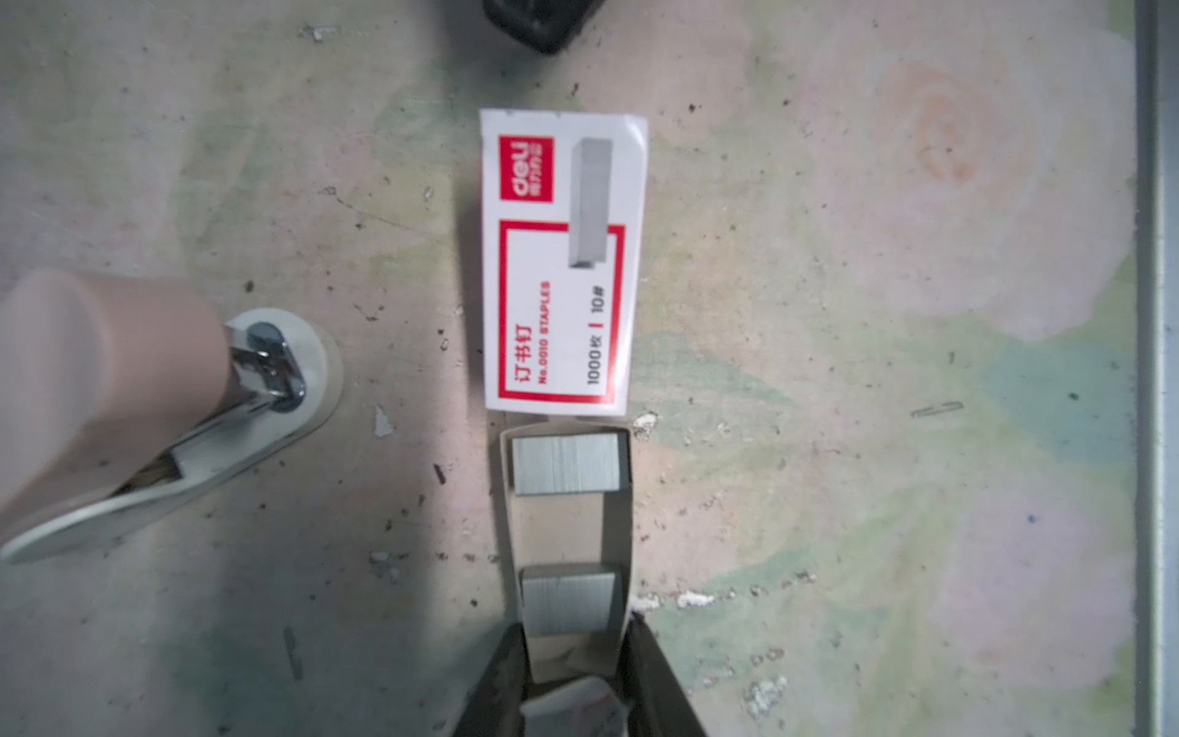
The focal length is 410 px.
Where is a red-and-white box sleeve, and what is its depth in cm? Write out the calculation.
Location: (560, 268)
Edges: (482, 261), (638, 266)
Span in the image = √((638 − 482)² + (266 − 261)²) = 156 px
True span ≈ 3.0 cm
Depth = focal length × true span / span in the image = 410 × 3.0 / 156 = 7.9 cm
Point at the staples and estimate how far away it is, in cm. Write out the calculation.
Location: (565, 464)
Edges: (511, 466), (622, 461)
Span in the image = √((622 − 511)² + (466 − 461)²) = 111 px
True span ≈ 2.5 cm
Depth = focal length × true span / span in the image = 410 × 2.5 / 111 = 9.2 cm
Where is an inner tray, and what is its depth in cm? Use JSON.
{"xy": [616, 530], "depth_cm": 9.6}
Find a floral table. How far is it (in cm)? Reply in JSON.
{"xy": [861, 320], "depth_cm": 10.0}
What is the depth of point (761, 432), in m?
0.100
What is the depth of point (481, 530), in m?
0.099
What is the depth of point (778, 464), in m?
0.100
